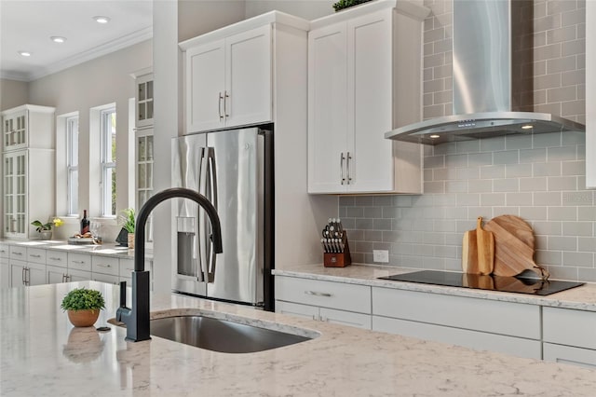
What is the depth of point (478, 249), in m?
3.246
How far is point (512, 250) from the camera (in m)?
3.127
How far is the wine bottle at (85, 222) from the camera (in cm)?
684.6
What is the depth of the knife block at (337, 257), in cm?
370.1
